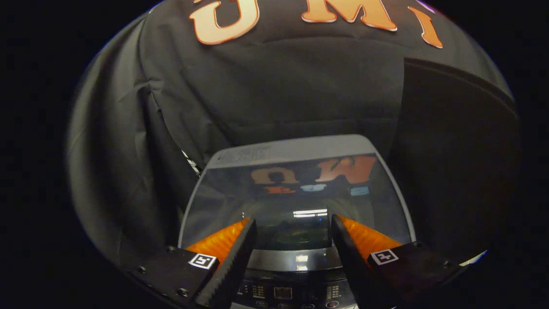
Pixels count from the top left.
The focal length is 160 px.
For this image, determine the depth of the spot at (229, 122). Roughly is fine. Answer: 0.67 meters.
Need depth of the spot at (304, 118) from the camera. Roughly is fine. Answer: 0.60 meters.
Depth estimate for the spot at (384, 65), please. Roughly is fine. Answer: 0.37 meters.
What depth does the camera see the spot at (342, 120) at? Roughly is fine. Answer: 0.57 meters.
